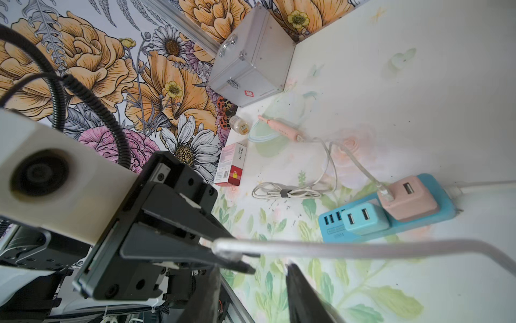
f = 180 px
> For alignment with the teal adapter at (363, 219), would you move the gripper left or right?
Right
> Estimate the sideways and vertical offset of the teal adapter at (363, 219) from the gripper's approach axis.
13.2 centimeters right and 6.1 centimeters down
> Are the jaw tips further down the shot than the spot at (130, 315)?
No
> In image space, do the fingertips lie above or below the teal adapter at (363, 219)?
Below
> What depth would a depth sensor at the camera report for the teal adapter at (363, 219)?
About 21.9 centimeters
